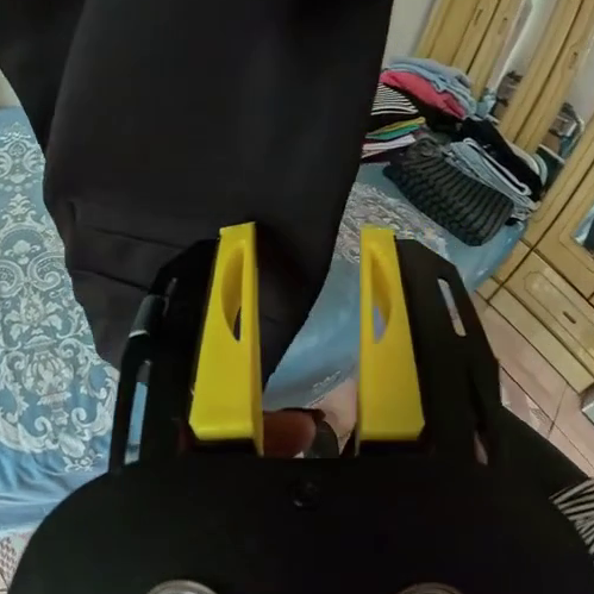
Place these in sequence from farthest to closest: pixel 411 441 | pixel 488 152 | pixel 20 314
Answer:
pixel 488 152, pixel 20 314, pixel 411 441

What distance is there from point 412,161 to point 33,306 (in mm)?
969

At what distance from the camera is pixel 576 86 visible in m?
0.892

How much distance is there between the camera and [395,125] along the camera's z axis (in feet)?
3.062

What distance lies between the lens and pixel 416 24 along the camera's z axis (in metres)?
1.225

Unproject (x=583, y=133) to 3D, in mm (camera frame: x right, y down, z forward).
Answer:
(1158, -598, 924)

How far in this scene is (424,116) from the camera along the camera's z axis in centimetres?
105.7

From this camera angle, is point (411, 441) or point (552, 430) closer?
point (411, 441)

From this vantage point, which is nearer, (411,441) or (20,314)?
(411,441)

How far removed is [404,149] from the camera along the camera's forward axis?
3.392ft

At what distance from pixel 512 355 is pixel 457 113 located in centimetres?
110.2

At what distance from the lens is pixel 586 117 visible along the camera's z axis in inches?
36.16

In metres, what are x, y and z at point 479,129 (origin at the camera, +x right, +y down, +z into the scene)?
(0.655, -0.577, 0.983)

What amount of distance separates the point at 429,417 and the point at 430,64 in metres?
1.355

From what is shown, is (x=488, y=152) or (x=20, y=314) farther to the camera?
(x=488, y=152)

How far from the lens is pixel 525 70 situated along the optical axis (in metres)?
1.011

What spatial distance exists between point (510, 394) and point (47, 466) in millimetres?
1526

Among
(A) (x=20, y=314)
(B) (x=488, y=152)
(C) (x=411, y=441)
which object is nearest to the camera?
(C) (x=411, y=441)

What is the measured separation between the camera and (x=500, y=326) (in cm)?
146.8

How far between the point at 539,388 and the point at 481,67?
4.801ft

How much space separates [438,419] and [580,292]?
1.593 metres

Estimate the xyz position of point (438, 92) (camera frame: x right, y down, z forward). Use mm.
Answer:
(518, -724, 992)

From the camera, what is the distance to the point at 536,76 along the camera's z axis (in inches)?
37.68
